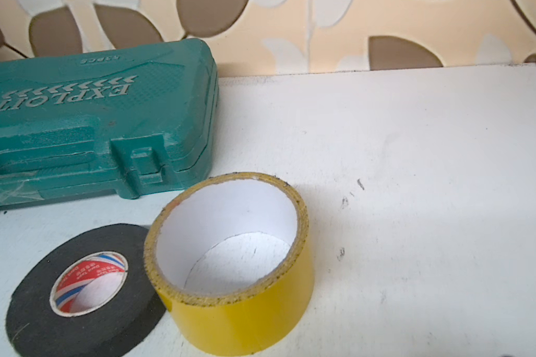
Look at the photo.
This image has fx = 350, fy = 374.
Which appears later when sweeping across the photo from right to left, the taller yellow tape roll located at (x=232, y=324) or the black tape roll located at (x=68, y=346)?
The black tape roll.
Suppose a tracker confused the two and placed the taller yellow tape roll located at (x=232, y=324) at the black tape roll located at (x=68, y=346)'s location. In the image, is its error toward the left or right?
Left.
